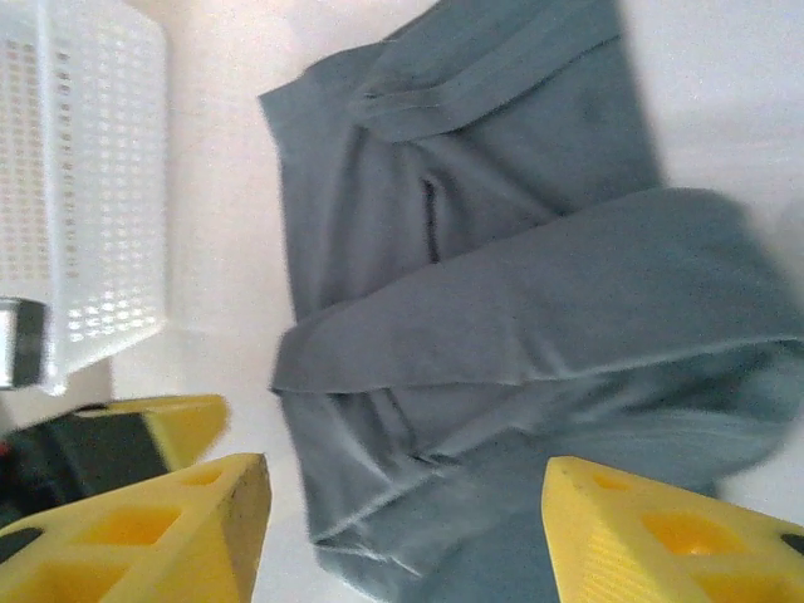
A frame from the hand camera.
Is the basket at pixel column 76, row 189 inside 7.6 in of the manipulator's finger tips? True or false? False
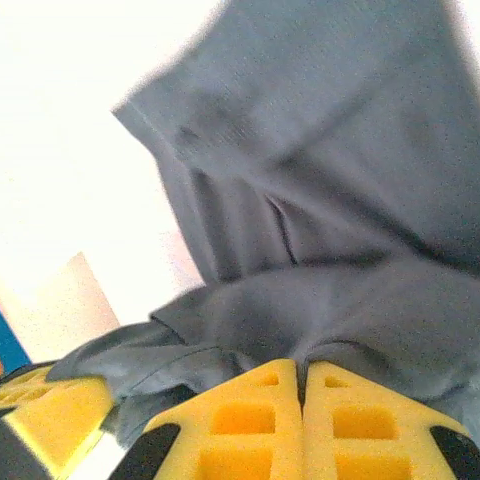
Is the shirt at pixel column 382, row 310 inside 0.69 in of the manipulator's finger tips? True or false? False
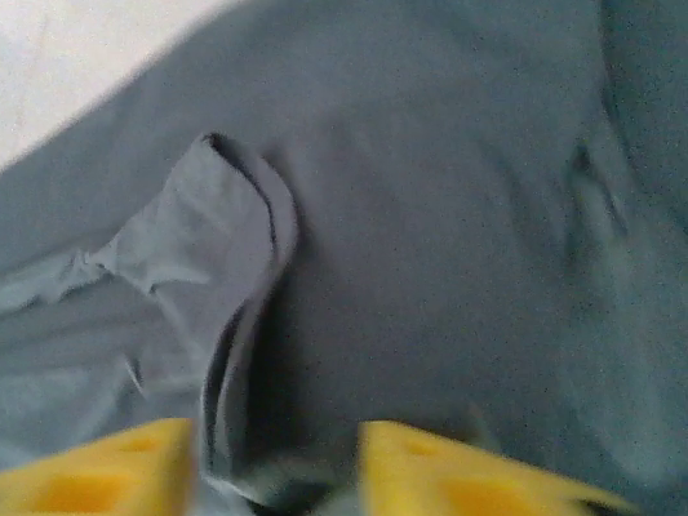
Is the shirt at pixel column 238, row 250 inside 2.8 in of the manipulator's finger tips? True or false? False
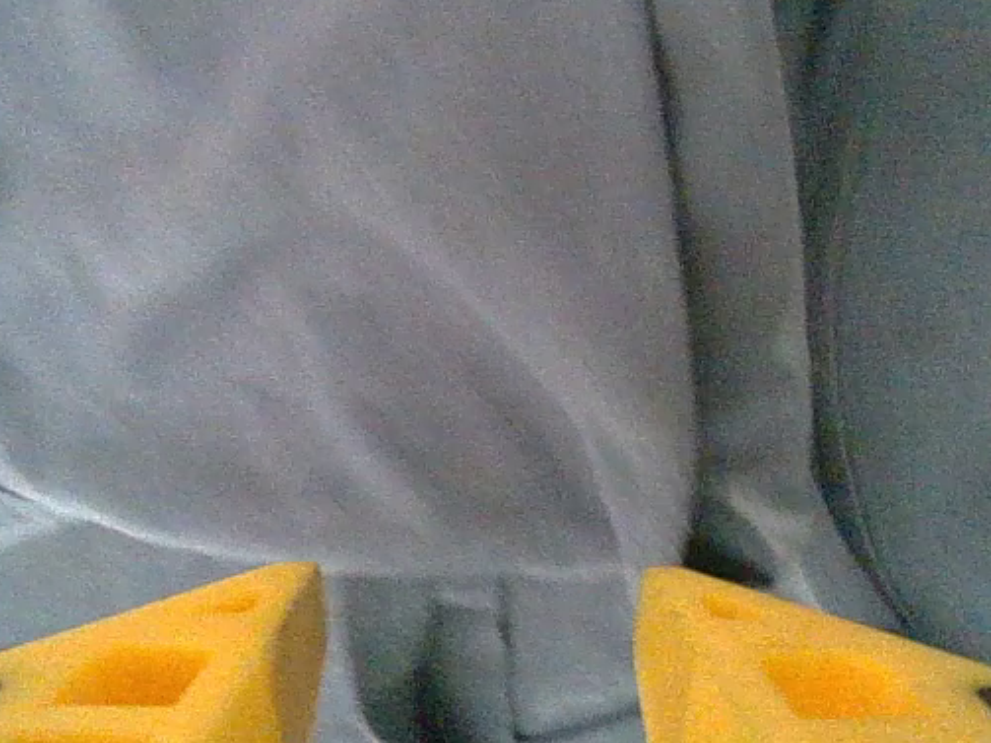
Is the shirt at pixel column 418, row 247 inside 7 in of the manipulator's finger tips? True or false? True
